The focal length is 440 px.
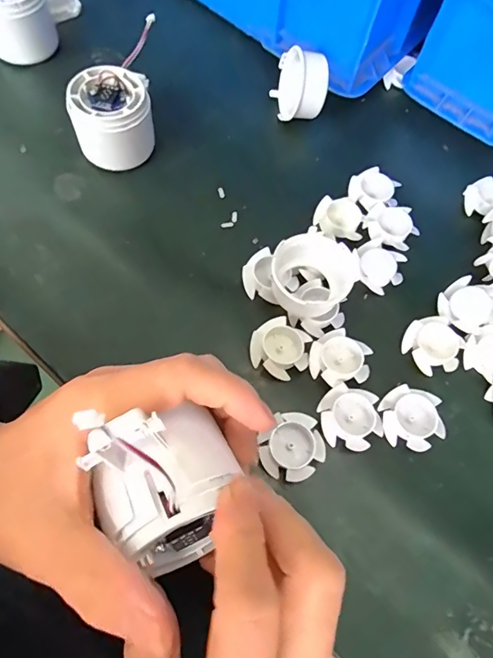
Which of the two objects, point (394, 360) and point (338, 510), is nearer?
point (338, 510)

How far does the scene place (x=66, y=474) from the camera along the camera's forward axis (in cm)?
15.8

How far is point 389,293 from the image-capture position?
0.328 metres

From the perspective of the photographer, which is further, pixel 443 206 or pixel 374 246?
pixel 443 206

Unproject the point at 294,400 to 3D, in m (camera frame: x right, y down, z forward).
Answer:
(0.032, 0.047, 0.288)

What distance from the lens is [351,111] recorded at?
402mm

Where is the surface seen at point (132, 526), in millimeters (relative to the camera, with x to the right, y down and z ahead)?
(-40, 70, 154)

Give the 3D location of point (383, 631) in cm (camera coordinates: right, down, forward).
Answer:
(7.6, 16.9, 24.3)

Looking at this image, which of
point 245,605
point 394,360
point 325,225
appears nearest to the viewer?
point 245,605

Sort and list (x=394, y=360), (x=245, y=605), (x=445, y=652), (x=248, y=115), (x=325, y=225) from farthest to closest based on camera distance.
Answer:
(x=248, y=115), (x=325, y=225), (x=394, y=360), (x=445, y=652), (x=245, y=605)

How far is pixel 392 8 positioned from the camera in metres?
0.377

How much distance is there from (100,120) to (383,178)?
220 mm

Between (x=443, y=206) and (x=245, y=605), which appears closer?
(x=245, y=605)

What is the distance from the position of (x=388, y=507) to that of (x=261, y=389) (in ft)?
0.349

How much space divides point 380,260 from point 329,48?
7.65 inches

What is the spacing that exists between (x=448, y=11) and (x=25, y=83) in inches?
13.94

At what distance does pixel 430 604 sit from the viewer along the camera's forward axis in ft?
0.812

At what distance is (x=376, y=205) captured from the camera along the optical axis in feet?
1.139

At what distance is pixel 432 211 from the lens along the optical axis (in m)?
0.365

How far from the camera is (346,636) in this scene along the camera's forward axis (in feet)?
0.787

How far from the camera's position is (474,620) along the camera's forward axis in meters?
0.246

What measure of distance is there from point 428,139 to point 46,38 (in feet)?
1.144

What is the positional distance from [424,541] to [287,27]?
1.376 feet
